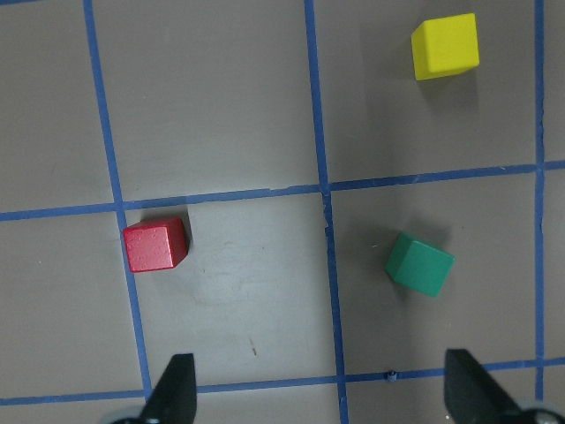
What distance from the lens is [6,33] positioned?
0.414 m

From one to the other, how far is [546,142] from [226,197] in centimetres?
34.4

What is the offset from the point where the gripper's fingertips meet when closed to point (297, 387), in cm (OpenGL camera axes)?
(0.2, -15.0, -33.0)

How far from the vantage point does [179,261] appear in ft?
1.399

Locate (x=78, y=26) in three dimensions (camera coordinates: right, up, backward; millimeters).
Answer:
(-209, 189, -412)

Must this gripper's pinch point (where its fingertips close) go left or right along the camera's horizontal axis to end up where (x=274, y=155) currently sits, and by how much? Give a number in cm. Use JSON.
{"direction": "left", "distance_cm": 2.4}

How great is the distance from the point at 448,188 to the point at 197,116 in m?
0.277

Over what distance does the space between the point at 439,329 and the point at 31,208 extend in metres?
0.478

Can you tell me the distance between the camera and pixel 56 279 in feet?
1.529

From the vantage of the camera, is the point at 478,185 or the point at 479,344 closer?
the point at 478,185

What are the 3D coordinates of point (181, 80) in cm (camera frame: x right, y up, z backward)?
(-10.6, 13.7, -42.1)

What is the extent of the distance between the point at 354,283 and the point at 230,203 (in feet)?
0.543

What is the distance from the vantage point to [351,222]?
1.472 ft

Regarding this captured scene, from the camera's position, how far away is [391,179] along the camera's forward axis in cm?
43.9

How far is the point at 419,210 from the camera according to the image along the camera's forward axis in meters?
0.445

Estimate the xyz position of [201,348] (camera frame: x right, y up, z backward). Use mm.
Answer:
(-98, -158, -481)

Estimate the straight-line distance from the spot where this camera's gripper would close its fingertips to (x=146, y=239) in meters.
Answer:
0.282

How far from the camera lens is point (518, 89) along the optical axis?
1.372 feet

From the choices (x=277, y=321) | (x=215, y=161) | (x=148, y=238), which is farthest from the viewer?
(x=277, y=321)

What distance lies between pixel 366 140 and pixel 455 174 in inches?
4.04

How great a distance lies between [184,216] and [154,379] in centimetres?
20.5

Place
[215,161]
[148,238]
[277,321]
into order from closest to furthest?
[148,238] < [215,161] < [277,321]

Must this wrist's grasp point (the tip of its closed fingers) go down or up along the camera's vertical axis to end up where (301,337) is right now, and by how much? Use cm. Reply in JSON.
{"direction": "down", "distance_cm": 8.7}

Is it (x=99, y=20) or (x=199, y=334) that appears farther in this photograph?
(x=199, y=334)

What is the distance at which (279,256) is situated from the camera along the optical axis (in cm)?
45.8

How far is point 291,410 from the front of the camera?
0.496 metres
